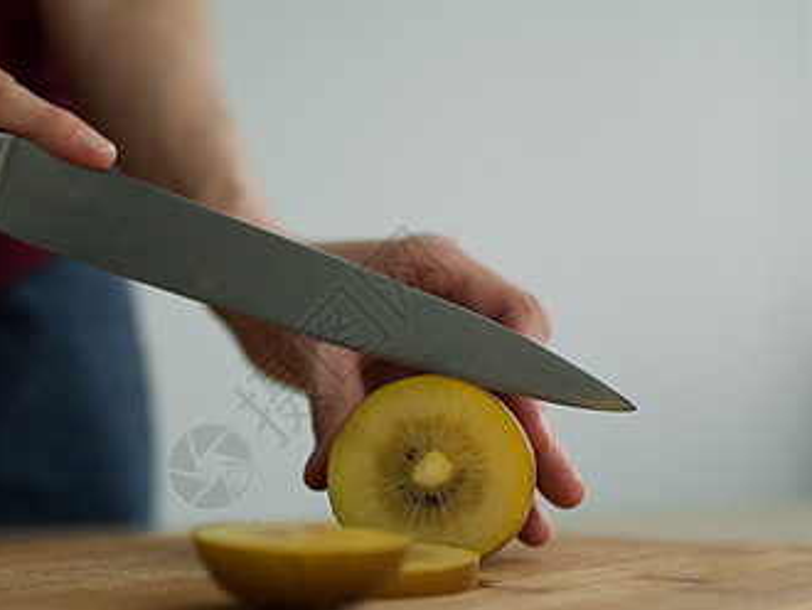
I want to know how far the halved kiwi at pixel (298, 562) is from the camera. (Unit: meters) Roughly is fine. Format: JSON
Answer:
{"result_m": 0.42}
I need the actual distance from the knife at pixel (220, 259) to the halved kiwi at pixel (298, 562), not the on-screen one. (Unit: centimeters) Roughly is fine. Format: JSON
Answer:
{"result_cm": 14}
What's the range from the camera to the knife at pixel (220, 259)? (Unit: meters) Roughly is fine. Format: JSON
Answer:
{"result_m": 0.54}
